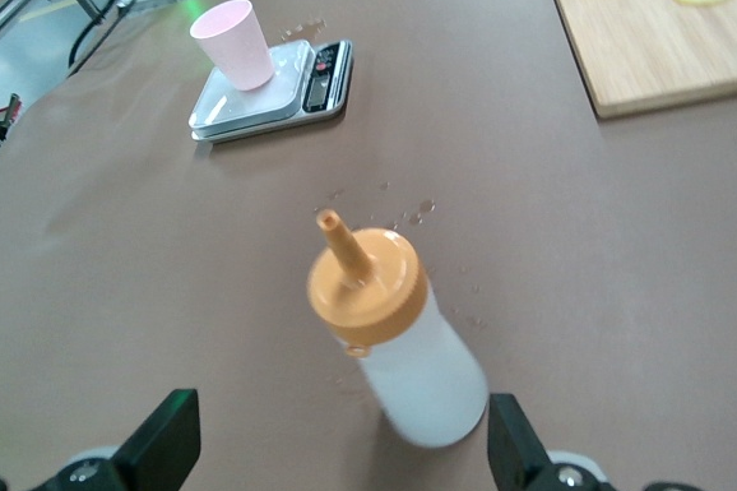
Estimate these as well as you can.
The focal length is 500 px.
<question>Suppose a depth sensor's output is colored so far things are bright and near things are dark. Which of the cup or the translucent squeeze bottle @ (367, 287) shows up brighter?</question>
<answer>the cup</answer>
<question>Someone says the translucent squeeze bottle @ (367, 287) is nearer to the camera than the cup. Are they right?</question>
<answer>yes</answer>
<question>Knock the cup into the translucent squeeze bottle @ (367, 287): which way does the translucent squeeze bottle @ (367, 287) go on camera, left or right?</question>
<answer>right</answer>
<question>In a mirrored copy of this image, which would be further right, the translucent squeeze bottle @ (367, 287) or the cup?</question>
<answer>the cup</answer>
<question>Scanning this photo from top to bottom, which of the translucent squeeze bottle @ (367, 287) or the cup do you reach last?</question>
<answer>the translucent squeeze bottle</answer>
